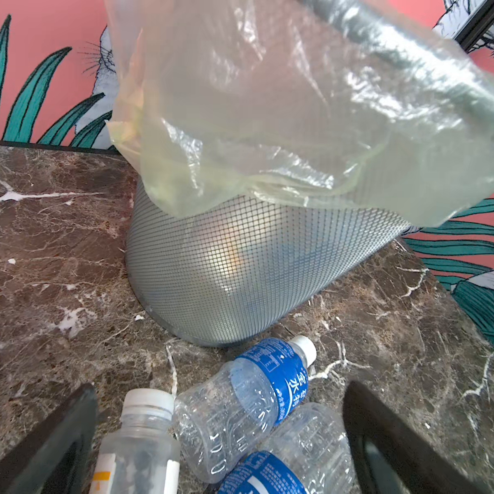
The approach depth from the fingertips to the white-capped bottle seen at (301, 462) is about 5.8 centimetres.
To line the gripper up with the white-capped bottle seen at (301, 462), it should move 6.7 centimetres to the right and 15.5 centimetres down.
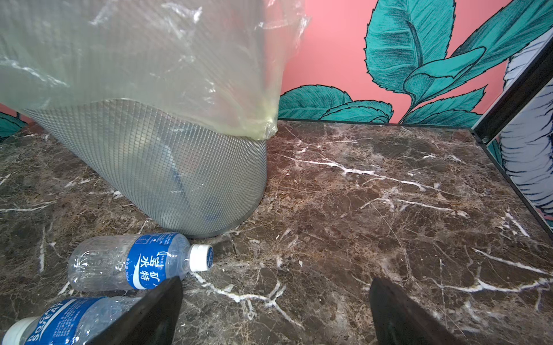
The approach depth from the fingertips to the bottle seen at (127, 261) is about 10.1 centimetres.
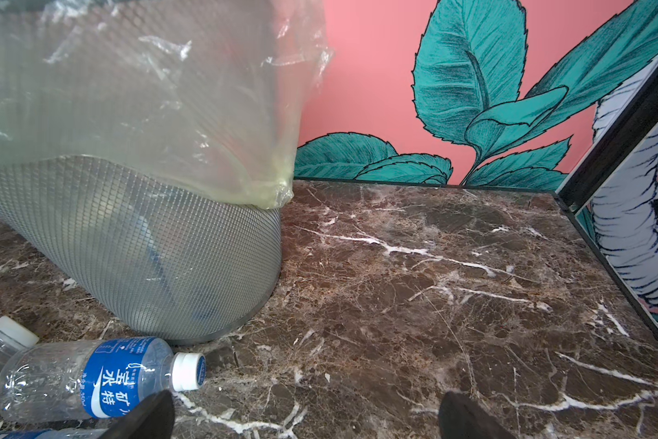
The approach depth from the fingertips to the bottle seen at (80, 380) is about 9.8 centimetres.
